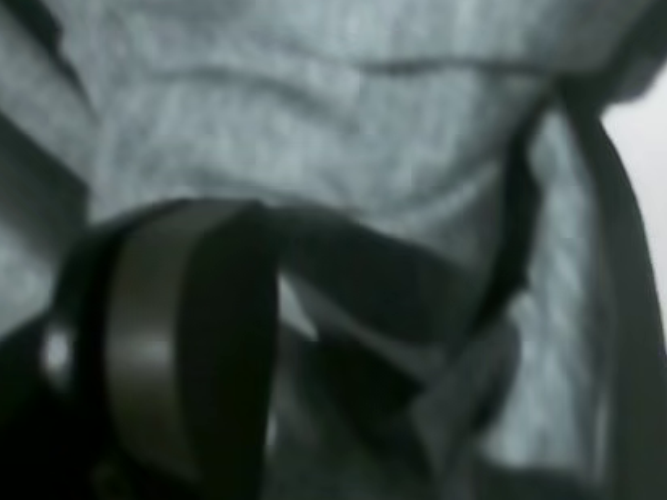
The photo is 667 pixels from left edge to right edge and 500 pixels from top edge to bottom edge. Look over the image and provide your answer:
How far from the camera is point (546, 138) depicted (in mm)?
111

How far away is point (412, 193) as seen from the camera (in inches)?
4.12

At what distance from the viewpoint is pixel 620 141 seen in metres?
0.12

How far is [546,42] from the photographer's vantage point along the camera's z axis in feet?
0.32

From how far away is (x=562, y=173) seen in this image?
0.11 m

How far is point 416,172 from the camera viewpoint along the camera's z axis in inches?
4.08

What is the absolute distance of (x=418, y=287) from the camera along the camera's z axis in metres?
0.11
